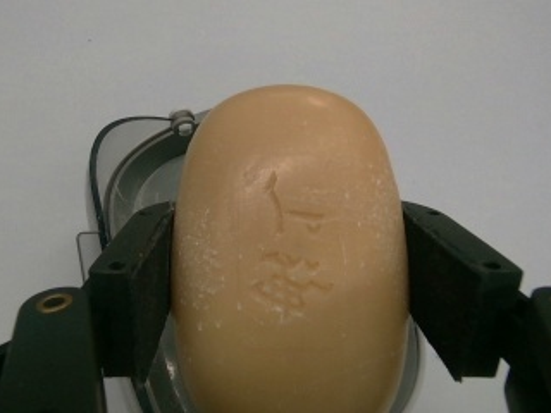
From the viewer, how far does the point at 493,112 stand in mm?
243

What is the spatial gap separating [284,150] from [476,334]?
0.051 m

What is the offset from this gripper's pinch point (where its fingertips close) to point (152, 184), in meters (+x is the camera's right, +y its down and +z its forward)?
(-0.050, -0.016, 0.033)

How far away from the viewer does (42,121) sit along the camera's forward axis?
195 mm

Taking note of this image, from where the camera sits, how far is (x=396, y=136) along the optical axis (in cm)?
22.2

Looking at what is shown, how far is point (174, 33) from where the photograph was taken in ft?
0.808

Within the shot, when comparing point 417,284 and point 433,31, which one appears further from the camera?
point 433,31

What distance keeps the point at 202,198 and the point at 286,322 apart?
0.032 metres

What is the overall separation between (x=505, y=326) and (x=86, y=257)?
0.151 metres

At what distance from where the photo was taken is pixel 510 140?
9.14 inches

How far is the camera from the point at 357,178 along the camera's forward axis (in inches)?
3.28

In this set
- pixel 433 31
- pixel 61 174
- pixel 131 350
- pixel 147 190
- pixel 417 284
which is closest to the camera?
pixel 131 350

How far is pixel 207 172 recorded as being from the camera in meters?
0.083

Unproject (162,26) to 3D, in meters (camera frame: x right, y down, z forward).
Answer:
(-0.077, -0.123, 0.249)

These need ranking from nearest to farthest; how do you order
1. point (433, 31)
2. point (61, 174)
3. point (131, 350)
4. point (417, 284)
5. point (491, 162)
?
point (131, 350) < point (417, 284) < point (61, 174) < point (491, 162) < point (433, 31)

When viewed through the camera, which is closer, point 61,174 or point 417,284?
point 417,284

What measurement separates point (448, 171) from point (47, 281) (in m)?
0.208

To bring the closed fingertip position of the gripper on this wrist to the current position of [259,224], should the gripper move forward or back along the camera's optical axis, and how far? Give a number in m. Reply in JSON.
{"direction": "back", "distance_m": 0.037}

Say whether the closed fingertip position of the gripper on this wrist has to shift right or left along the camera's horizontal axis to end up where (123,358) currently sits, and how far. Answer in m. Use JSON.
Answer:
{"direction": "left", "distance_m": 0.028}

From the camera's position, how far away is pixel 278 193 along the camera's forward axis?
0.079 m

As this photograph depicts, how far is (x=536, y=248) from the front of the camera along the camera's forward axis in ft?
0.636

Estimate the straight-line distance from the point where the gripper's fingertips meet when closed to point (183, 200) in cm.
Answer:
3.7

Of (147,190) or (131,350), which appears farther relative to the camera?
(147,190)

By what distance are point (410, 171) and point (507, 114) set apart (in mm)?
87

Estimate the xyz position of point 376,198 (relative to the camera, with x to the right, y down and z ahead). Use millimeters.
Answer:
(22, -2, 84)

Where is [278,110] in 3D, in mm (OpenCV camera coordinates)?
(0, -22, 88)
